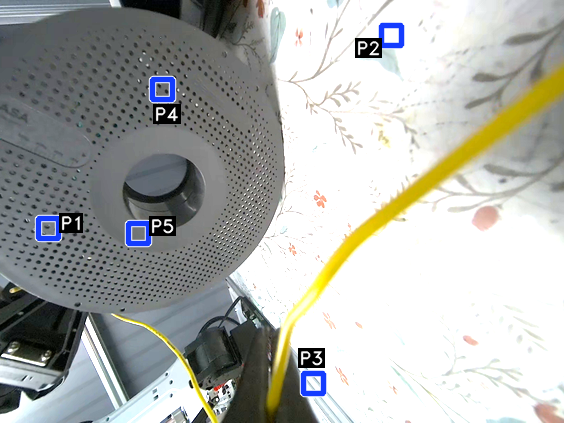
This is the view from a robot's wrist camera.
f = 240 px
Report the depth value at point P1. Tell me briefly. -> About 13.5 cm.
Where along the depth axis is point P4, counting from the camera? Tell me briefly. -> Approximately 14.2 cm.
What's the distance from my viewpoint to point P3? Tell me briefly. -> 35.1 cm or so.
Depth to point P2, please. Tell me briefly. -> Maybe 10.1 cm.
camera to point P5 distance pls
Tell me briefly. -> I'd say 16.5 cm.
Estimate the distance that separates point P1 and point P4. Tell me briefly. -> Around 10.4 cm.
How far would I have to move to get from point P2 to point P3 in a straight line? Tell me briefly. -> I'd say 39.2 cm.
